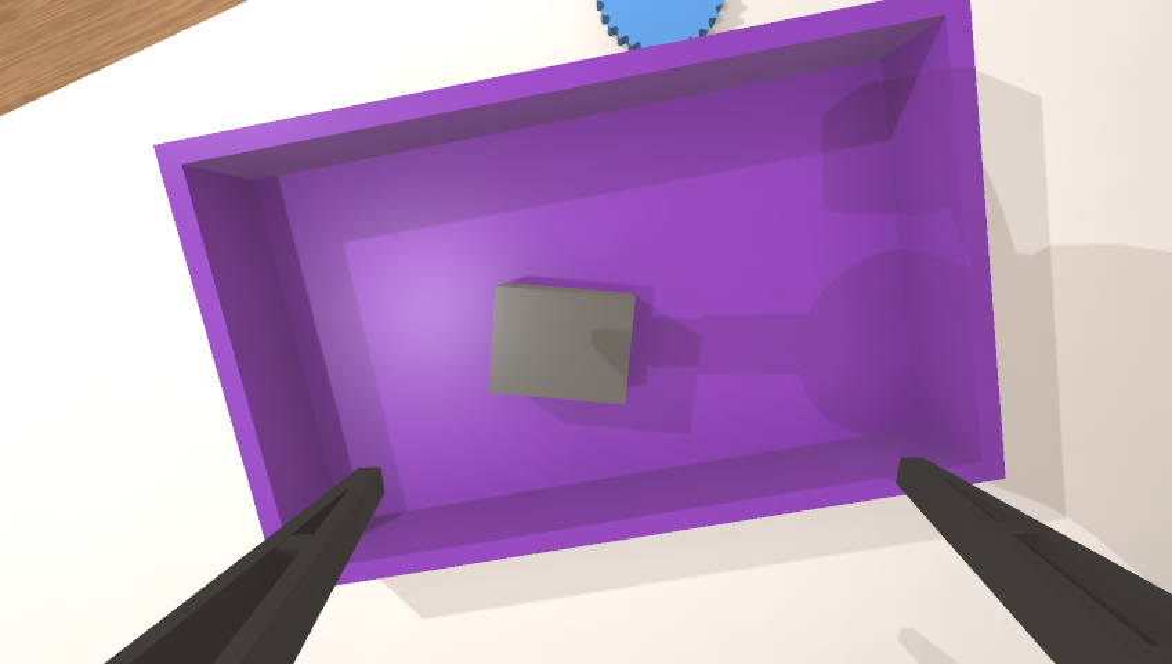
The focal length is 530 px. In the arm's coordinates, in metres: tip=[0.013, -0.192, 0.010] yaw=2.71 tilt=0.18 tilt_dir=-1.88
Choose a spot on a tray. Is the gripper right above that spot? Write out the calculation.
Tray: at (654, 187)
Spot straight below the gripper: (616, 361)
Offset right in the picture ≈ 0.017 m
Offset up in the picture ≈ 0.067 m
Picture right, in the arm's axes = (cos(yaw), sin(yaw)) = (cos(2.71), sin(2.71)) = (-0.908, 0.418)
Picture up, in the arm's axes = (-sin(yaw), cos(yaw)) = (-0.418, -0.908)
Move = offset right × picture right + offset up × picture up = 0.017 × (-0.908, 0.418) + 0.067 × (-0.418, -0.908) = (-0.043, -0.054) m
New position = tip + move = (0.013, -0.192) + (-0.043, -0.054) = (-0.030, -0.246) m
Length of the move = √((-0.043)² + (-0.054)²) = 0.069 m
Lined up (within 0.02 m)? 0.069 ≥ 0.02, so no
